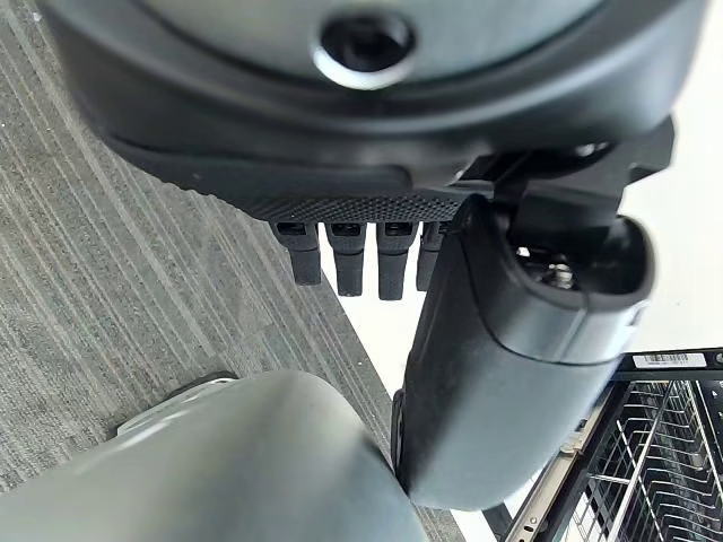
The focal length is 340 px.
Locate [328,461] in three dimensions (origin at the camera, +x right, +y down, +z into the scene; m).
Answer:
(-0.012, 0.042, 0.081)

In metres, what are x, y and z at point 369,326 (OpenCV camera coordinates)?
(-0.017, 0.095, 0.758)

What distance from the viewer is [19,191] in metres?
0.475

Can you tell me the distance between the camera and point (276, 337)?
647 millimetres

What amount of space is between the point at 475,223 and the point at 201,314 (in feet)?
2.001

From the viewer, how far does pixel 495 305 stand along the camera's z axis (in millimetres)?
59

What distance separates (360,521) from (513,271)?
2.45 inches

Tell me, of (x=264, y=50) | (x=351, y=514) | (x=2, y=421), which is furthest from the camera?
(x=2, y=421)

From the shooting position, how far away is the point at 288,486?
7.0 centimetres

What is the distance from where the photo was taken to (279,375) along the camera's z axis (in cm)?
9.8

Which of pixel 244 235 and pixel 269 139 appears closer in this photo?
pixel 269 139

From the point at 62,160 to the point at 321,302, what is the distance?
0.460m

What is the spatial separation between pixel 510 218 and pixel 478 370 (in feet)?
0.096

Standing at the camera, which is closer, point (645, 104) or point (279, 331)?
point (645, 104)

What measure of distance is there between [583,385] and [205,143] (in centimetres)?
7.8

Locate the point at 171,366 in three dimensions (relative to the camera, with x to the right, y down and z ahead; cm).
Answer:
(-33.0, 13.2, 54.9)

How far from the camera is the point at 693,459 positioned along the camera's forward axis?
0.425 metres

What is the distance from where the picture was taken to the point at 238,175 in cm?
6.2

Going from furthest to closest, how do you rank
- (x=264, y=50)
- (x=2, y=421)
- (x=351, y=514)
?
(x=2, y=421) > (x=351, y=514) > (x=264, y=50)

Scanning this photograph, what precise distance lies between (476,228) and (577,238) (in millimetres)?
18

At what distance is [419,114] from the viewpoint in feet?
0.163

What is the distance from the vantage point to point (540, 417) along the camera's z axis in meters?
0.069
